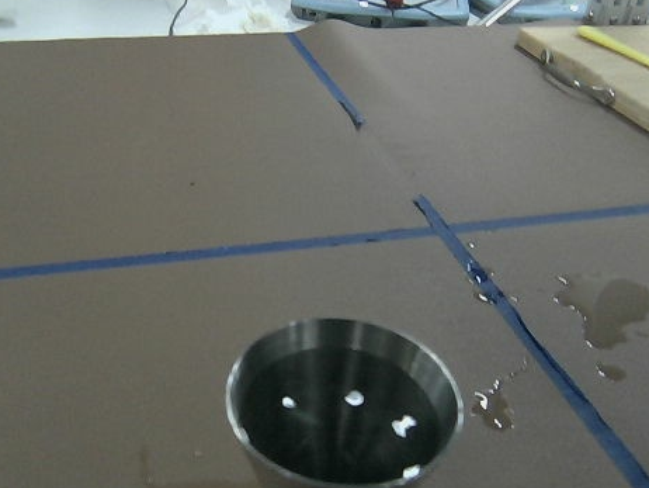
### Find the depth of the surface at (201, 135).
That's 49 cm.

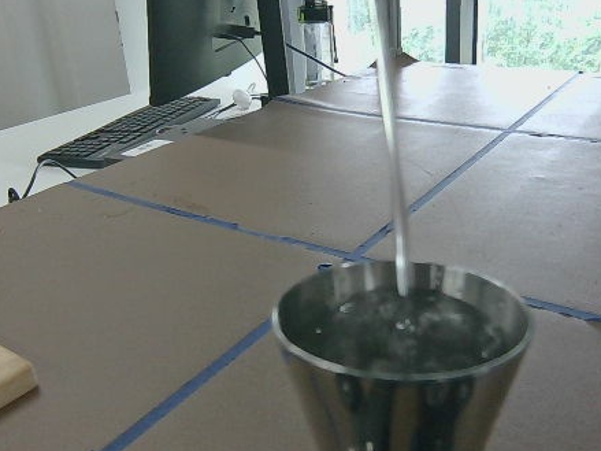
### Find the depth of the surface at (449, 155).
That's 76 cm.

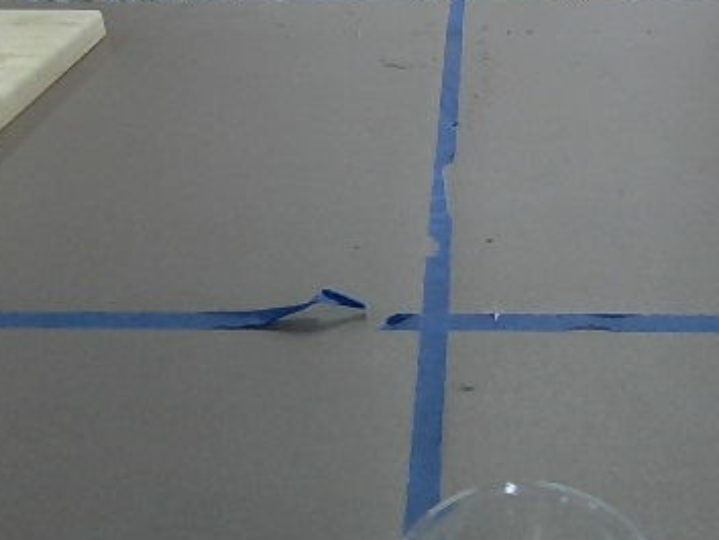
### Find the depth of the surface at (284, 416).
That's 30 cm.

